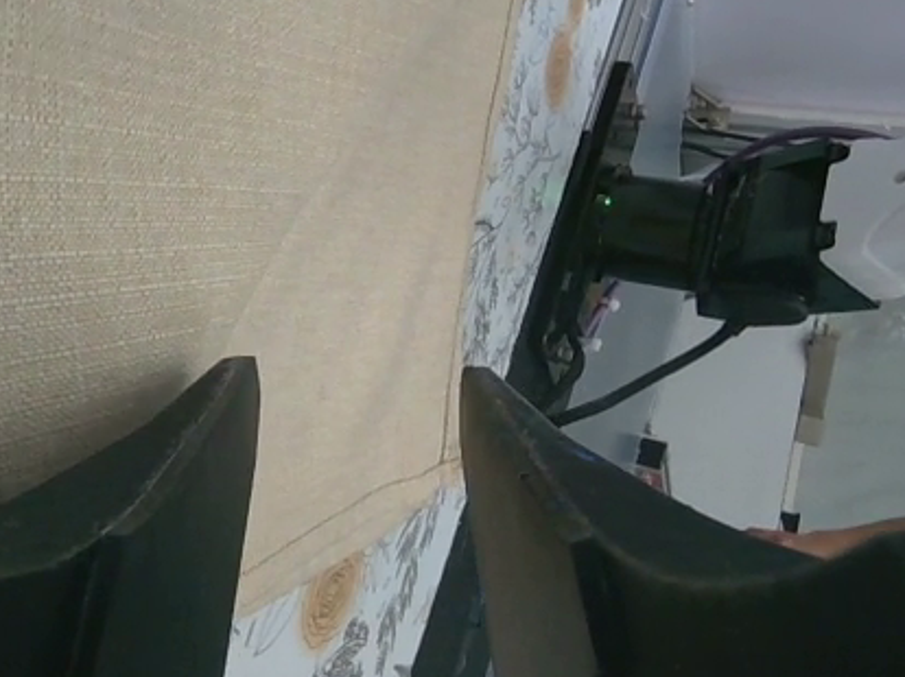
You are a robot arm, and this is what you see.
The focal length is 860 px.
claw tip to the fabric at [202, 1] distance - 8 cm
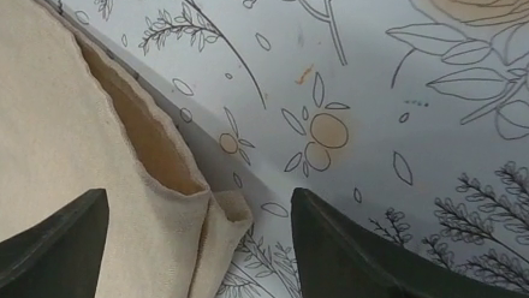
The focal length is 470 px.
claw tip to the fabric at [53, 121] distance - 14 cm
